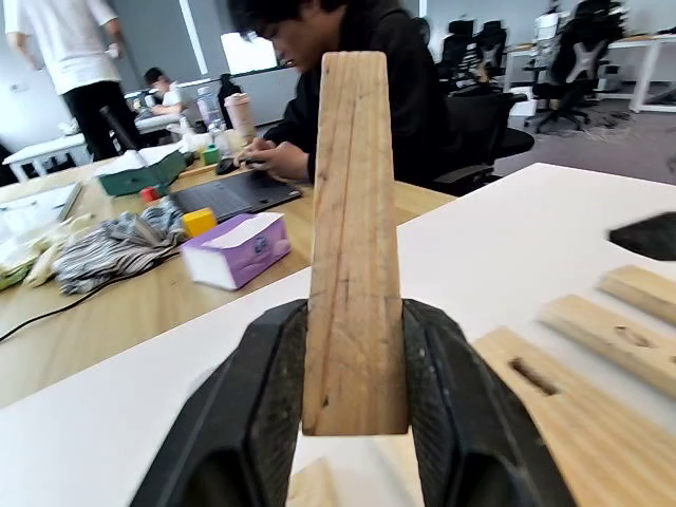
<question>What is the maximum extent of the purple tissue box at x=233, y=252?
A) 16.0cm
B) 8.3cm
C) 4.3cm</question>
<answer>A)</answer>
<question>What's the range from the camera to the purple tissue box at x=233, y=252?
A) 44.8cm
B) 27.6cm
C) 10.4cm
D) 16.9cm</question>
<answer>A)</answer>
